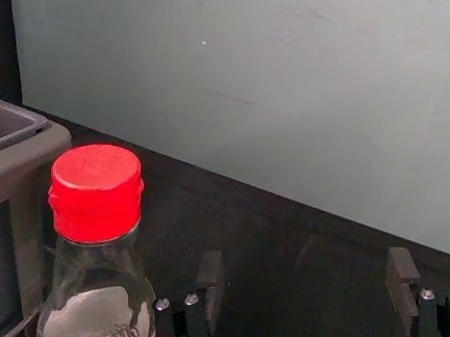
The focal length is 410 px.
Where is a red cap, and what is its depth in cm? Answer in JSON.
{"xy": [96, 189], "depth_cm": 13.1}
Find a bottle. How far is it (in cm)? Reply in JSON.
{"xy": [96, 318], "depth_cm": 15.4}
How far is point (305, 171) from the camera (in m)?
0.764
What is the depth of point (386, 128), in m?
0.684
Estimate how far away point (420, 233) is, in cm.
73.6
